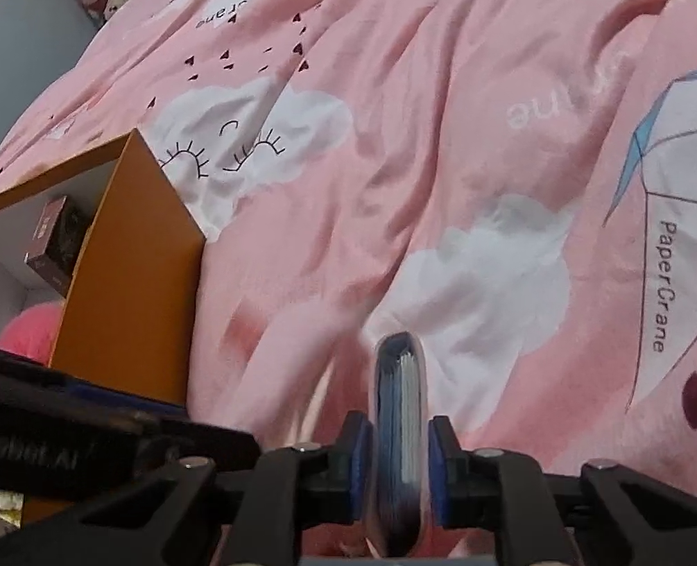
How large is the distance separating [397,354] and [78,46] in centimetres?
241.4

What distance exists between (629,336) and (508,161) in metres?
0.119

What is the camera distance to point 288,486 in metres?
0.081

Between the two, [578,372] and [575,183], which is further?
[575,183]

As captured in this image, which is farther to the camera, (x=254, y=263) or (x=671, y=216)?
(x=254, y=263)

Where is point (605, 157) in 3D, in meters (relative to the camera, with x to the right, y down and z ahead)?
(0.114, -0.058, 0.208)

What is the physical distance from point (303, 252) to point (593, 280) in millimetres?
192

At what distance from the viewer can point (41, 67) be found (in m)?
1.719

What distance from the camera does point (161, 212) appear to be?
35.0 cm

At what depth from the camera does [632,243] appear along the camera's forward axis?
17.9 cm

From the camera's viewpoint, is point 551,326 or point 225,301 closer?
point 551,326

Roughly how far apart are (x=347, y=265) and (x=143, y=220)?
0.140 metres

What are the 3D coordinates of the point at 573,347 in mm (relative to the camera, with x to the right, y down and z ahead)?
(90, 26, 193)

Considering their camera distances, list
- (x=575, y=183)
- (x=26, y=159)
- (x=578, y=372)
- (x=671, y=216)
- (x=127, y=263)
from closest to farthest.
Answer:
(x=671, y=216) < (x=578, y=372) < (x=575, y=183) < (x=127, y=263) < (x=26, y=159)

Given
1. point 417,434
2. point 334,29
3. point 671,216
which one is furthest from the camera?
point 334,29

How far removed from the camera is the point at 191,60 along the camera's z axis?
0.534 m

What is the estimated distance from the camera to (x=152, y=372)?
0.299 metres

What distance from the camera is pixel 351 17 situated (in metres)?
0.453

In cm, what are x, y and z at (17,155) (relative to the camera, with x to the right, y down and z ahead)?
(-50.7, -19.6, 65.8)

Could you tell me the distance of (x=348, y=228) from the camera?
1.084ft

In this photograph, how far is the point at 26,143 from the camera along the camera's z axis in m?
0.668

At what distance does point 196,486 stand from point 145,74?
67.7 centimetres

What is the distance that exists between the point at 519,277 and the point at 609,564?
0.199 metres
